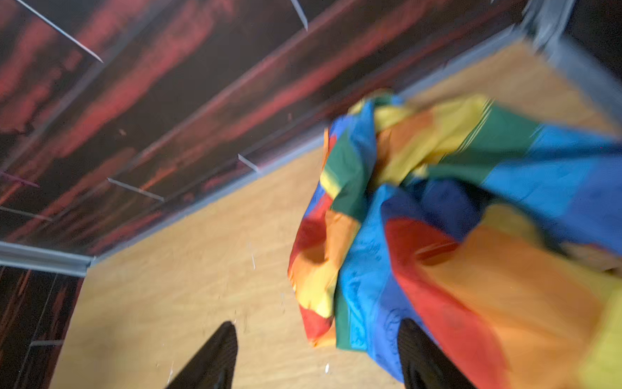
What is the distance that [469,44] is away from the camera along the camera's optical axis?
1.143 ft

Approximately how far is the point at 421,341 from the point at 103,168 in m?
0.55

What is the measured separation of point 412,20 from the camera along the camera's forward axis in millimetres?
315

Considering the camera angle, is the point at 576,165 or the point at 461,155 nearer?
the point at 576,165

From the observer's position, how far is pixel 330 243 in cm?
22.3

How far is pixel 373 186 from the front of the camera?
27.9 centimetres

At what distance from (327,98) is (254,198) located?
0.715 feet

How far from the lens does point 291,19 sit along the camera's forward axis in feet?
0.95

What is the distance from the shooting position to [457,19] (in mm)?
323

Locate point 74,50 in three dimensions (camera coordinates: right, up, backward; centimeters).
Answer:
(-27.2, 15.5, -27.6)

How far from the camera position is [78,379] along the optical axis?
0.52 m

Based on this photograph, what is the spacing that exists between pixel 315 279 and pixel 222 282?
10.26 inches

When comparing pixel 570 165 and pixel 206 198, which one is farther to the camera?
pixel 206 198

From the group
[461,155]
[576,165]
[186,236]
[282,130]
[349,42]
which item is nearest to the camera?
[576,165]

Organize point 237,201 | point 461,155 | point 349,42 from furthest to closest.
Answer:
point 237,201 > point 349,42 > point 461,155

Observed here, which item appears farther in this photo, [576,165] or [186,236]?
[186,236]

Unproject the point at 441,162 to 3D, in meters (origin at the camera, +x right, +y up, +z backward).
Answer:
(0.138, 0.032, -0.248)

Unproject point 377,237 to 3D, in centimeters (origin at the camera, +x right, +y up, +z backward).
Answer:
(6.8, -4.1, -23.9)

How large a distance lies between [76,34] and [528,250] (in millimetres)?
442

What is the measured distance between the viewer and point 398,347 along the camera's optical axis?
0.262 feet

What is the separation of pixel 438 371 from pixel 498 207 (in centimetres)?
17.4

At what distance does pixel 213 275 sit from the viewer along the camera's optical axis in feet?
1.42

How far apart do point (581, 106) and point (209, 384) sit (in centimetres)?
40.1
